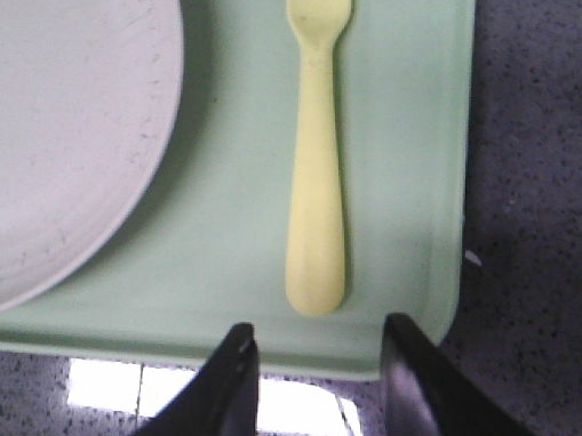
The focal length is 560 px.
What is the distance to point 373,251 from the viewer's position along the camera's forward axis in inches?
8.33

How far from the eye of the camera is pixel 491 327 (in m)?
0.205

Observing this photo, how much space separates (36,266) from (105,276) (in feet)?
0.082

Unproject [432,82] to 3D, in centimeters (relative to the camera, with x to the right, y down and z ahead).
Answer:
(5.4, -5.2, 21.3)

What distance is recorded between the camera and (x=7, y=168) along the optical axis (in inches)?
9.07

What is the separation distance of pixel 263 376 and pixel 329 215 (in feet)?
0.217

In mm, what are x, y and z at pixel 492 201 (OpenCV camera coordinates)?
(76, -6, 209)

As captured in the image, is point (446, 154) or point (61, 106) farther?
point (61, 106)

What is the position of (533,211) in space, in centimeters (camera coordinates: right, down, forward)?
(9.0, -0.2, 20.7)

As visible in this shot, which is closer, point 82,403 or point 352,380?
point 352,380

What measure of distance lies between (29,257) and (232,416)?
165mm

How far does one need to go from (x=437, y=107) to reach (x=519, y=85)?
33mm

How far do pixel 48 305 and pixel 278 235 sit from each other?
0.094 metres

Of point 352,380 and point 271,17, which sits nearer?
point 352,380

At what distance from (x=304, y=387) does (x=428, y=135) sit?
0.349 feet

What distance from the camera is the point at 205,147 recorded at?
0.225m

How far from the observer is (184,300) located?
0.724 feet

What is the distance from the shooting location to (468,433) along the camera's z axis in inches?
2.83

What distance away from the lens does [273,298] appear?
0.708 feet

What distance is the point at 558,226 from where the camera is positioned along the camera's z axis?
0.672ft

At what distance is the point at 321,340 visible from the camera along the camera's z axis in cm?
21.0
